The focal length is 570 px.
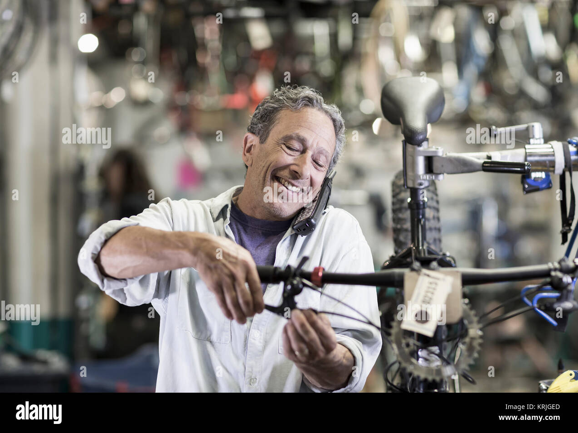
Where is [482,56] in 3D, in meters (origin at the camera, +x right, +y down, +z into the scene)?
(1.05, -0.87, 3.11)

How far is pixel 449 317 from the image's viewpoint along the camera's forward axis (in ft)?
2.76

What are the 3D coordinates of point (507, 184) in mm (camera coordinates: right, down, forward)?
(1495, -221, 3907)

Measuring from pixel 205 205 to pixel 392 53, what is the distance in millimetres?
2053

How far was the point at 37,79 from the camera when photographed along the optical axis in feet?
10.2

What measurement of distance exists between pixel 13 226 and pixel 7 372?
861 millimetres

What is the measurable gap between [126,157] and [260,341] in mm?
2610

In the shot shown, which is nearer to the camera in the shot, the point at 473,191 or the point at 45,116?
the point at 45,116

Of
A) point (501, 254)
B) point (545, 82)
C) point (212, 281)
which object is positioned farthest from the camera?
point (501, 254)

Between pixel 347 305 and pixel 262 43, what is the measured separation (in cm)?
272

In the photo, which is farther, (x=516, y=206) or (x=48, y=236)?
(x=516, y=206)

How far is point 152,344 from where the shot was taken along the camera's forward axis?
3.12 meters

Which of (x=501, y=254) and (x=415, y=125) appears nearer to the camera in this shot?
(x=415, y=125)

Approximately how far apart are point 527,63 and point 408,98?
244 centimetres

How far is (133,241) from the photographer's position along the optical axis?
95 centimetres

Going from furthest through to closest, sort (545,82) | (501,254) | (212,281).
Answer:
(501,254) > (545,82) > (212,281)

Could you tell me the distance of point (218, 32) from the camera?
3.22m

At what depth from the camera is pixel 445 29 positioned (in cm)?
305

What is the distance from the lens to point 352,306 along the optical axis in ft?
3.42

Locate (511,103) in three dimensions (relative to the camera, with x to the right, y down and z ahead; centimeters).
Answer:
(121, -62, 311)

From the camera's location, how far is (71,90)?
3187mm

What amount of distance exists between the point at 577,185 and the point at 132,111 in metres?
3.34

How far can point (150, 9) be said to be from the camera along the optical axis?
3.00 m
